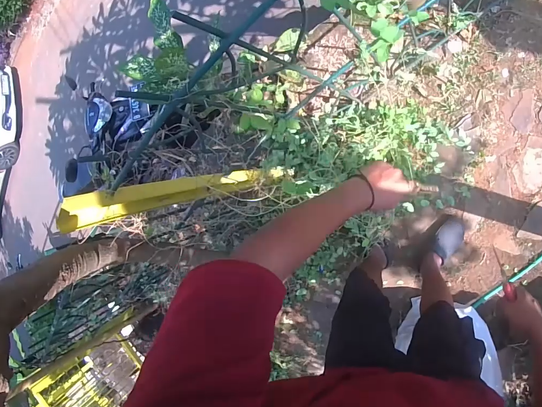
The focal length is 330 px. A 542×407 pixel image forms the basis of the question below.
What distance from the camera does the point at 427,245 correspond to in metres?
1.22

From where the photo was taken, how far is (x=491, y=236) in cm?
109.9

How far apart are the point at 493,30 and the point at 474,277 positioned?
103.3 cm

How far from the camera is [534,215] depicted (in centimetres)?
99.1

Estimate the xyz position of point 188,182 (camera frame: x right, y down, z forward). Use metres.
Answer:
(-0.224, -0.056, 0.867)

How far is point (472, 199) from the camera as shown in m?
1.11

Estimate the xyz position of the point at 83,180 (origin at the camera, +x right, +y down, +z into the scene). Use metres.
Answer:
(-1.444, -0.183, 2.209)

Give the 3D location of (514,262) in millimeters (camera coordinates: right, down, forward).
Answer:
(969, 237, 1058)

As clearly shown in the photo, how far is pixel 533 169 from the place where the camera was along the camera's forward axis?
981 mm

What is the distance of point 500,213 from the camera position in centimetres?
106.6

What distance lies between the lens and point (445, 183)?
113.7 centimetres

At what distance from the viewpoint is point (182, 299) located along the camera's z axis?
11.67 inches

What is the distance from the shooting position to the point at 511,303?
1.567 feet
